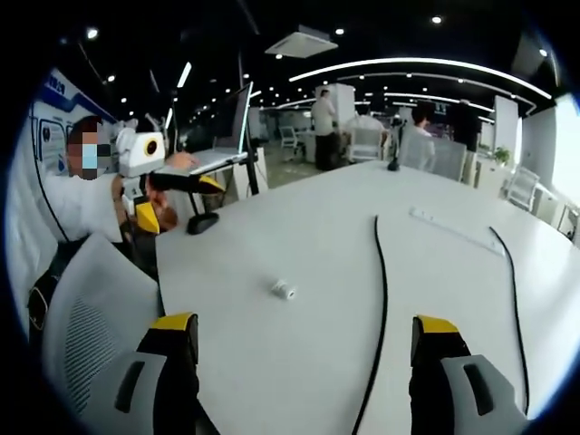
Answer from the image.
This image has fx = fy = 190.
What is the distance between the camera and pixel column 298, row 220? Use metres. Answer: roughly 0.471 metres
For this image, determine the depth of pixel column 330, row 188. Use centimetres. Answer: roughly 65.9 centimetres
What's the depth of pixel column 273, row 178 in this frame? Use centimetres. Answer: roughly 340.4 centimetres
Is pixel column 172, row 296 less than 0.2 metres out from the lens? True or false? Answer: false
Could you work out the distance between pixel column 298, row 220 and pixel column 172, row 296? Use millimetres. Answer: roughly 329 millimetres
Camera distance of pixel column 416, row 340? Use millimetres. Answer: roughly 75 millimetres
